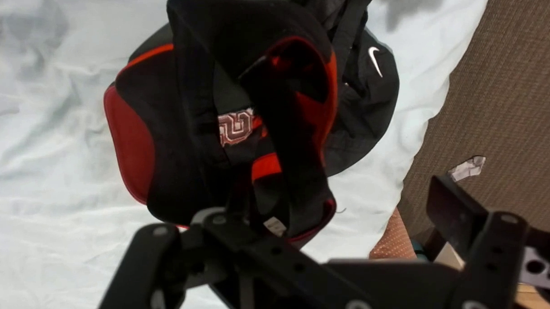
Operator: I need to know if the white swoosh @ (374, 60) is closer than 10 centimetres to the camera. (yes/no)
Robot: No.
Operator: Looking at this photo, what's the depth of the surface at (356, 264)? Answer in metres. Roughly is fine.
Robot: 0.10 metres.
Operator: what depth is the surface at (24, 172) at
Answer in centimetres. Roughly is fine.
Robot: 42 centimetres.
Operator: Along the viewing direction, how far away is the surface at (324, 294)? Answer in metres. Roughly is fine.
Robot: 0.07 metres.
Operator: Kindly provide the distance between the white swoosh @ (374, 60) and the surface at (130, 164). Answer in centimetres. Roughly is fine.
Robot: 29 centimetres.
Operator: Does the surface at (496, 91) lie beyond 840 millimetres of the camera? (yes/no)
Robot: Yes.
